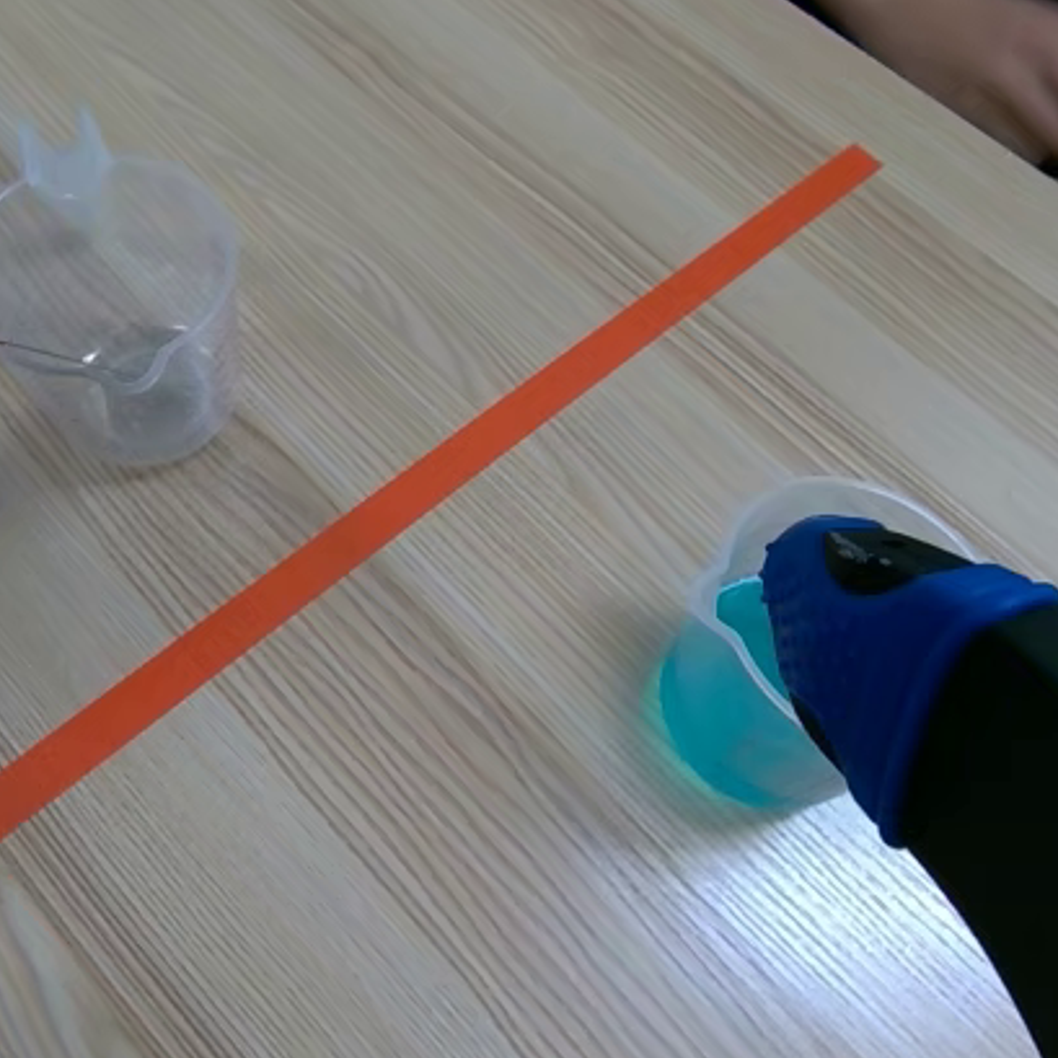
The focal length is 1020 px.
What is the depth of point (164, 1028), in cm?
31.6
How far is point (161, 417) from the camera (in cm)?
35.4
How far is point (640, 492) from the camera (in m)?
0.41
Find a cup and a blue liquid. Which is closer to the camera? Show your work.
Cup: at (97, 262), depth ≈ 39.8 cm
Blue liquid: at (733, 738), depth ≈ 32.1 cm
Compare the depths: 32.1 < 39.8
Answer: blue liquid
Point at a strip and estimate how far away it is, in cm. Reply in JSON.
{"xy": [37, 777], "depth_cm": 34.6}
